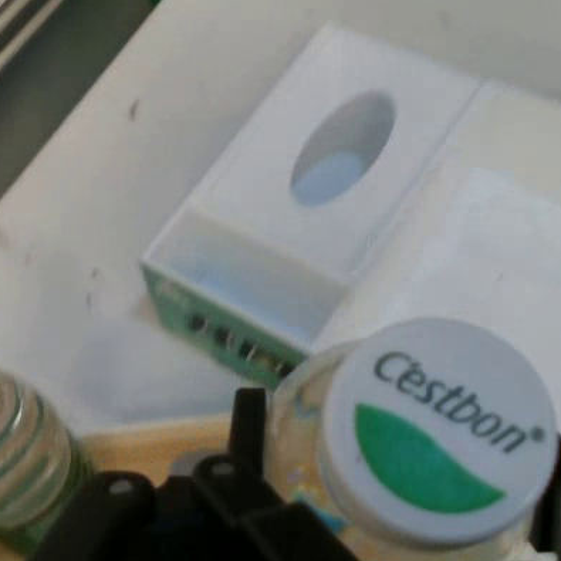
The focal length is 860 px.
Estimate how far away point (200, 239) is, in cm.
47.7
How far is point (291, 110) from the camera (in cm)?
49.4
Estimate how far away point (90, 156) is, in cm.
59.7
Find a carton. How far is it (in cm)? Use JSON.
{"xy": [333, 210], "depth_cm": 45.5}
